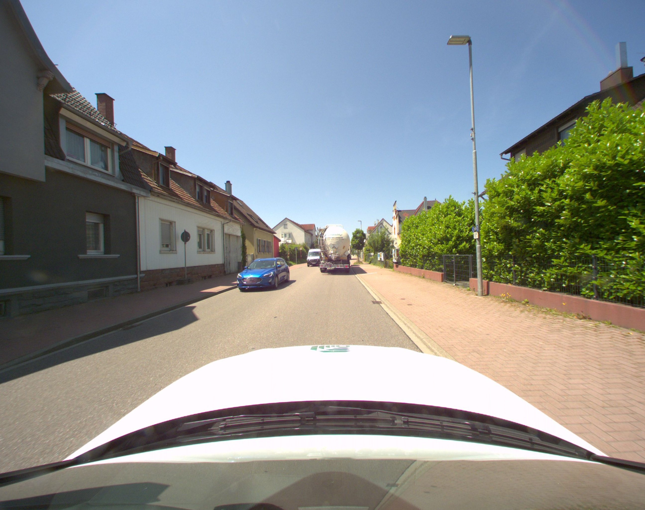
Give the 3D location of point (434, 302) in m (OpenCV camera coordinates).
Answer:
(3.13, 1.42, 7.04)

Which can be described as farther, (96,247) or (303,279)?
(303,279)

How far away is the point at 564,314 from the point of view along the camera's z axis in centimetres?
501

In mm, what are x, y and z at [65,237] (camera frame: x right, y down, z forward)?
(-8286, -513, 7636)

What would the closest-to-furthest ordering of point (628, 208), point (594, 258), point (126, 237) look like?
point (628, 208)
point (594, 258)
point (126, 237)

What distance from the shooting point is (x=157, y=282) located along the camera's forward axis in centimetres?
1174

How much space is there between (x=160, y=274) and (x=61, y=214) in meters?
4.91

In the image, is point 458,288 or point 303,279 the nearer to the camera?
point 458,288

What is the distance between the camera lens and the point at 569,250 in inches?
202

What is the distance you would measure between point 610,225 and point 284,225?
69133 mm

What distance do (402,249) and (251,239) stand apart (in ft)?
54.9

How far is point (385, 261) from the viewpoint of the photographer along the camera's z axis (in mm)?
24628

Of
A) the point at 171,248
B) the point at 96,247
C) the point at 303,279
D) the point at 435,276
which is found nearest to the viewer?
the point at 96,247

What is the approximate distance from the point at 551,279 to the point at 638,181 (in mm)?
2327

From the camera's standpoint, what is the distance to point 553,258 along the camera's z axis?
5.67m

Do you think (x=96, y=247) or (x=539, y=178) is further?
(x=96, y=247)

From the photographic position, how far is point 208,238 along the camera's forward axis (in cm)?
1729

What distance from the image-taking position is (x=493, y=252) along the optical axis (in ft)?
24.4

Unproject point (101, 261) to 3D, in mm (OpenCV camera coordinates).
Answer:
(-8234, 293, 8802)

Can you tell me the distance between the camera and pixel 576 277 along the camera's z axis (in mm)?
5099

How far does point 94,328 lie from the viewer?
17.7 ft

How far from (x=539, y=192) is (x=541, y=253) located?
143 cm

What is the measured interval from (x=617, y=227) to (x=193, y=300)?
11.3 m
